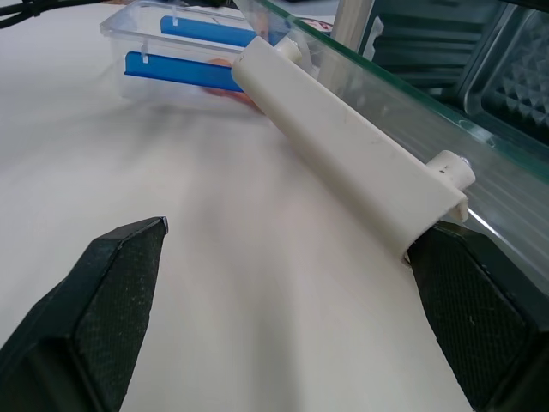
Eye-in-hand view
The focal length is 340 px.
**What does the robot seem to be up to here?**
Probably reaching for or moving a white handle

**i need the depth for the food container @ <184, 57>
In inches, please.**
11.9 inches.

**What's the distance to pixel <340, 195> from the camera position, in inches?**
4.1 inches.

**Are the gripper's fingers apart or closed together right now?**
Open, with the fingers apart

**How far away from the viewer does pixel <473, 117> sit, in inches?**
14.2 inches.

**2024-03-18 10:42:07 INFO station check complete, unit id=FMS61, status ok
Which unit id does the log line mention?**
FMS61

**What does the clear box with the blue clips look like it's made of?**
It looks like it's made of clear plastic.

